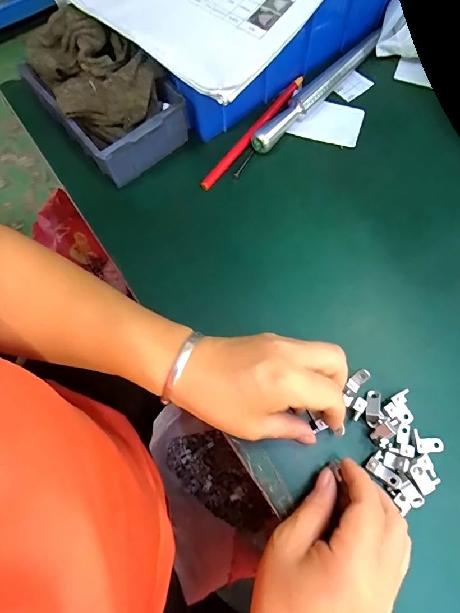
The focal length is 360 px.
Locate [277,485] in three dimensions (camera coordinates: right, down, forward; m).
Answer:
(0.036, 0.134, 0.268)

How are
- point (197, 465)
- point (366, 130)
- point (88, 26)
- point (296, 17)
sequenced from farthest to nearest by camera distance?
point (197, 465) > point (366, 130) > point (88, 26) > point (296, 17)

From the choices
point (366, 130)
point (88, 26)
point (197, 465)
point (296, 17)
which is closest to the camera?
point (296, 17)

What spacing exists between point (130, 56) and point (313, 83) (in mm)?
178

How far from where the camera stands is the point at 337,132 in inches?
14.39

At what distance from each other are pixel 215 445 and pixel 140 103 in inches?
25.84

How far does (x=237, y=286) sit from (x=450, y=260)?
0.19 m

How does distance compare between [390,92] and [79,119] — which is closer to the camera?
[79,119]

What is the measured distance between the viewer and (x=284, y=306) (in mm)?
322

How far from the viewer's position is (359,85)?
1.256 ft

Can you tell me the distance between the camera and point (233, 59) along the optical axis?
0.28 metres

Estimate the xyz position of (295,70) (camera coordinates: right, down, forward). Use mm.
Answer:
(69, -246, 373)

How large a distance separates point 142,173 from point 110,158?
0.189 feet

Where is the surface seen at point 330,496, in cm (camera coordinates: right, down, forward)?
(6.8, 12.9, 24.3)

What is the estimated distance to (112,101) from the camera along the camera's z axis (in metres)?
0.33

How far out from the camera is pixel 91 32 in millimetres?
322

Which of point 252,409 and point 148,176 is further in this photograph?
point 148,176

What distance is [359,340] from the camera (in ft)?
1.01

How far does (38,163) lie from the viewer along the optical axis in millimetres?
1354

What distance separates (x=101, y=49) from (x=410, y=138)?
30.9cm

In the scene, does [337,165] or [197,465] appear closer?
[337,165]

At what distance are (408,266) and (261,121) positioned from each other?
202 mm

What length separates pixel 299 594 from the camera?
7.82 inches
